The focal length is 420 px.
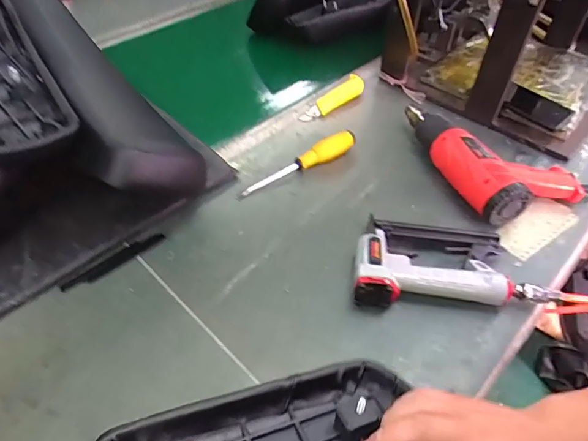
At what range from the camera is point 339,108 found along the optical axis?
0.809m

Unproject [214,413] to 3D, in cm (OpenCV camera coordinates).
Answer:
(-6.9, 16.7, 36.8)

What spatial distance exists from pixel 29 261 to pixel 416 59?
2.629 ft

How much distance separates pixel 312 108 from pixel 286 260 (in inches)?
14.33

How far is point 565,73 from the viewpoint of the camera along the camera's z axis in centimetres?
85.5

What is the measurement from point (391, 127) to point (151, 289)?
0.505m

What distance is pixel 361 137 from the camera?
75.7 centimetres

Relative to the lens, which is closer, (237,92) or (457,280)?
(457,280)

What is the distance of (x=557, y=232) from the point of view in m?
0.612

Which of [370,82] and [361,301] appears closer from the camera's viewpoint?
[361,301]

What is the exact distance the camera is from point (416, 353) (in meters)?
0.492

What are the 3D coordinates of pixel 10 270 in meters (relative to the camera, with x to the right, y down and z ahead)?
(-0.366, 0.064, 0.548)

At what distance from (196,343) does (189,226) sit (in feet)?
0.592

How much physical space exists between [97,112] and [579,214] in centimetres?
69.6

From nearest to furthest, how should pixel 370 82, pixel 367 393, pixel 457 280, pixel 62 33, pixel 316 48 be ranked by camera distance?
pixel 367 393, pixel 457 280, pixel 62 33, pixel 370 82, pixel 316 48

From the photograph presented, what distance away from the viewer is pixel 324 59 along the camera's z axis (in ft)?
3.415

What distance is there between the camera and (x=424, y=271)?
52.8cm

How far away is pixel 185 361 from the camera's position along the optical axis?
0.486 metres

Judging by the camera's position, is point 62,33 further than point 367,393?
Yes

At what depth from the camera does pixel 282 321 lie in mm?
518

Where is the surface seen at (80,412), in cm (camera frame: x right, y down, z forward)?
(-22.6, 20.4, 45.0)

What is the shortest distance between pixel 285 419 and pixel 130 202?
1.255ft

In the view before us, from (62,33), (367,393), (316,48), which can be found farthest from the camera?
(316,48)
